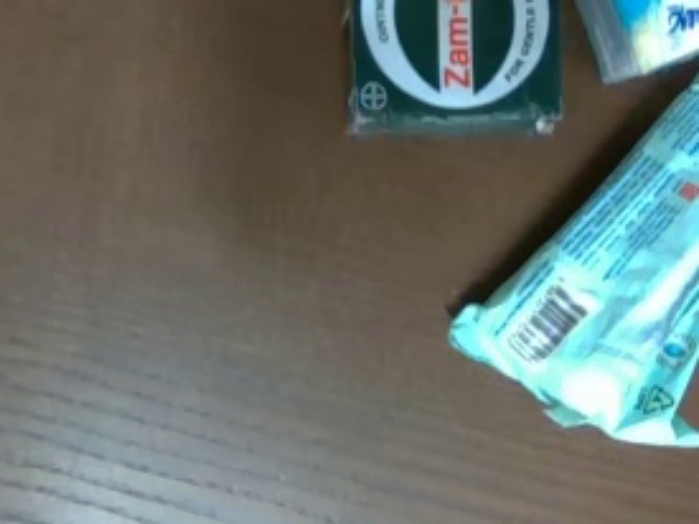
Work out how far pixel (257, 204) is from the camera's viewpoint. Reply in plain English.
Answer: The depth of pixel (257, 204) is 25.8 cm.
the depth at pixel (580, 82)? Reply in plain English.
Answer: From the lens, pixel (580, 82) is about 26.7 cm away.
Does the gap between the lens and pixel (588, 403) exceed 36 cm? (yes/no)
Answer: no
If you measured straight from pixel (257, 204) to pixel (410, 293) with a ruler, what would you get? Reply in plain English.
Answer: The estimated distance from pixel (410, 293) to pixel (257, 204) is 5.5 cm.
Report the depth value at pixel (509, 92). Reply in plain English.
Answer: Along the camera's viewing axis, pixel (509, 92) is 24.0 cm out.
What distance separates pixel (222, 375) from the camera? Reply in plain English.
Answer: Along the camera's viewing axis, pixel (222, 375) is 25.8 cm out.
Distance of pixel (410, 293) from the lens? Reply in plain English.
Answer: From the lens, pixel (410, 293) is about 26.3 cm away.
